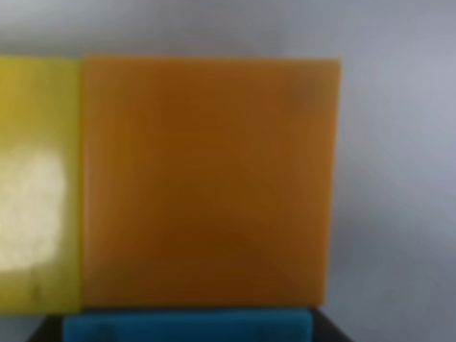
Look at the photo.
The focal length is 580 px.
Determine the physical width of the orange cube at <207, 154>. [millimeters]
It's about 40 millimeters across.

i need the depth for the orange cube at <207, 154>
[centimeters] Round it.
Maybe 9 centimeters.

